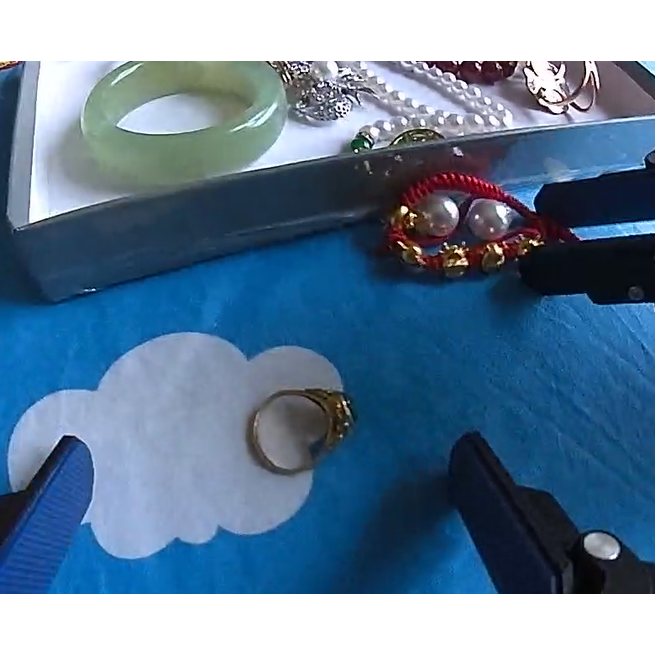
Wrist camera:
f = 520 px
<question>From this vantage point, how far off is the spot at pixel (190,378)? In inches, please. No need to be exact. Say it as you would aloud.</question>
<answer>five inches</answer>
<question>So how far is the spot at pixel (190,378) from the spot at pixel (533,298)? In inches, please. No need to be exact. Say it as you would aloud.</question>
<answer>four inches</answer>
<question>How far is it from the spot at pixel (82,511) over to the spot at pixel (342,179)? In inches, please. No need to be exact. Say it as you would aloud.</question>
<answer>four inches</answer>
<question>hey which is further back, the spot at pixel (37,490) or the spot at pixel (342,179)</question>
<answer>the spot at pixel (342,179)</answer>
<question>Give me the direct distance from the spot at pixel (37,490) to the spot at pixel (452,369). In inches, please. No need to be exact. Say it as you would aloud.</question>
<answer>four inches</answer>
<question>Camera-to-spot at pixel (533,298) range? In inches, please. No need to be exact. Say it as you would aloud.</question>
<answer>six inches</answer>
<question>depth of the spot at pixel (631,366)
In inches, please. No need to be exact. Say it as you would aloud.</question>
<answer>six inches</answer>
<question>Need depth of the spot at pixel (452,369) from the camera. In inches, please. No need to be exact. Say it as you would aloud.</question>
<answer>six inches</answer>
